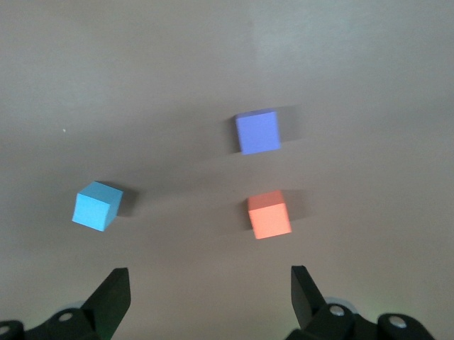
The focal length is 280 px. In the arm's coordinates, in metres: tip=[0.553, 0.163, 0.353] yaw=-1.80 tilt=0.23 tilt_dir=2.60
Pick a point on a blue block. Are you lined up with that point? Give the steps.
Blue block: pixel (98, 201)
Spot straight below the gripper: (234, 141)
Offset right in the picture ≈ -0.240 m
Offset up in the picture ≈ -0.098 m
Picture right, in the arm's axes = (cos(yaw), sin(yaw)) = (cos(-1.80), sin(-1.80)) = (-0.227, -0.974)
Picture up, in the arm's axes = (-sin(yaw), cos(yaw)) = (0.974, -0.227)
Move = offset right × picture right + offset up × picture up = -0.240 × (-0.227, -0.974) + (-0.098) × (0.974, -0.227) = (-0.041, 0.256) m
Target = tip + move = (0.553, 0.163) + (-0.041, 0.256) = (0.512, 0.419) m
Distance to move = √((-0.041)² + 0.256²) = 0.259 m
Lined up (within 0.02 m)? 0.259 ≥ 0.02, so no
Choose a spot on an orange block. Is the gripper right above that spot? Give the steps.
Orange block: pixel (268, 215)
Spot straight below the gripper: (234, 141)
Offset right in the picture ≈ 0.062 m
Offset up in the picture ≈ -0.120 m
Picture right, in the arm's axes = (cos(yaw), sin(yaw)) = (cos(-1.80), sin(-1.80)) = (-0.227, -0.974)
Picture up, in the arm's axes = (-sin(yaw), cos(yaw)) = (0.974, -0.227)
Move = offset right × picture right + offset up × picture up = 0.062 × (-0.227, -0.974) + (-0.120) × (0.974, -0.227) = (-0.131, -0.033) m
Target = tip + move = (0.553, 0.163) + (-0.131, -0.033) = (0.422, 0.130) m
Distance to move = √((-0.131)² + (-0.033)²) = 0.135 m
Lined up (within 0.02 m)? 0.135 ≥ 0.02, so no
